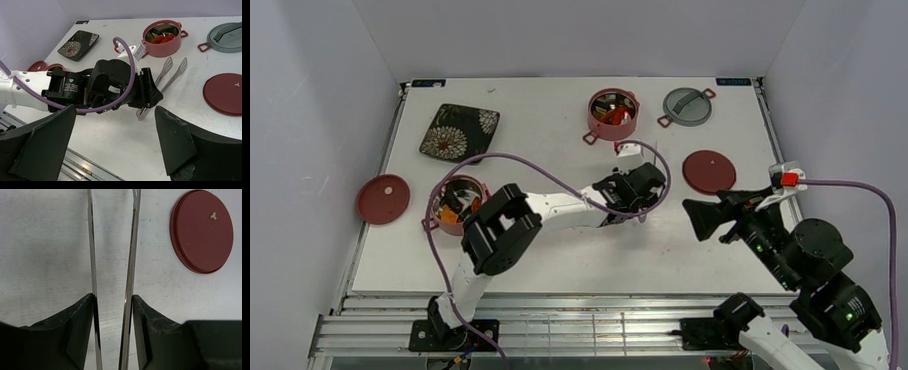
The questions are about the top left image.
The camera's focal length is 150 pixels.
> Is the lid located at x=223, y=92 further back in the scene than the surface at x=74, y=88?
Yes
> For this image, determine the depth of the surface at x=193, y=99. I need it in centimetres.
45.2
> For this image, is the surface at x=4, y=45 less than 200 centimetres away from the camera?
Yes
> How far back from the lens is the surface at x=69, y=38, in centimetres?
90.3
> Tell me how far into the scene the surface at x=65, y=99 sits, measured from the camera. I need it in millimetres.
261
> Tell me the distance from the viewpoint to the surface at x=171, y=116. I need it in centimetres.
11.0
